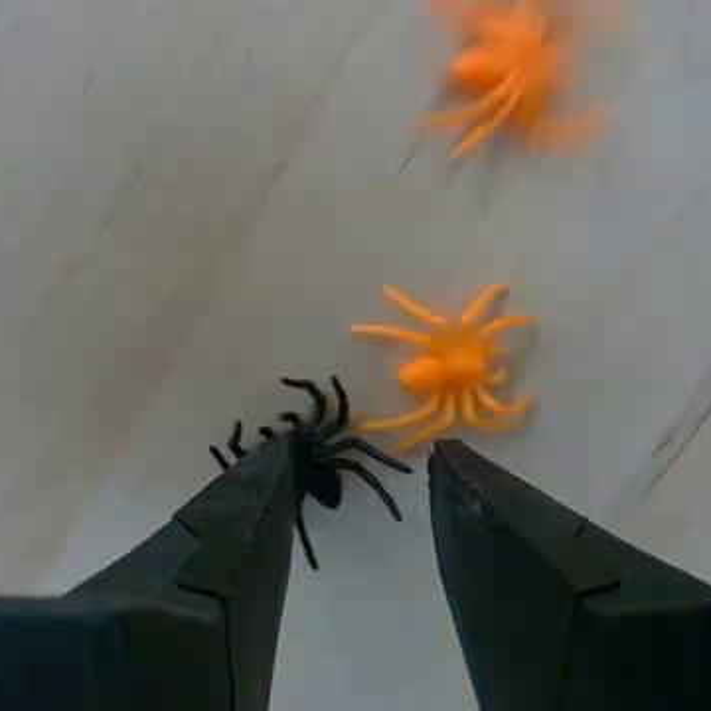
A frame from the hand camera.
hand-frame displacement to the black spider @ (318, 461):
left by 8 millimetres, then up by 4 millimetres, then back by 3 millimetres
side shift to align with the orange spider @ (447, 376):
right by 12 millimetres
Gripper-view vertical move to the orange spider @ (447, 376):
up
